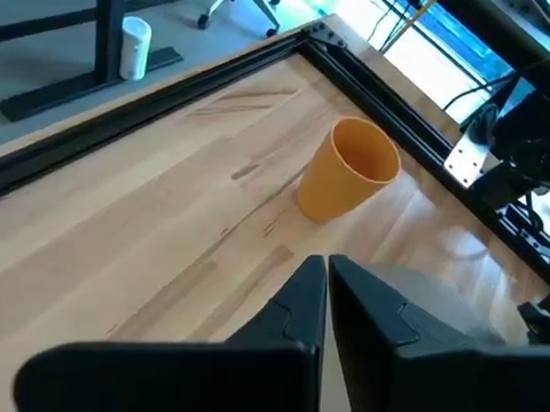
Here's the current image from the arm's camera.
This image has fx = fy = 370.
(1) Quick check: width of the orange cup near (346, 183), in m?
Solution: 0.068 metres
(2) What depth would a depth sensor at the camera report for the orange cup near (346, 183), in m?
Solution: 0.345 metres
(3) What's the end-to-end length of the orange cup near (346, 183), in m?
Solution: 0.114 metres
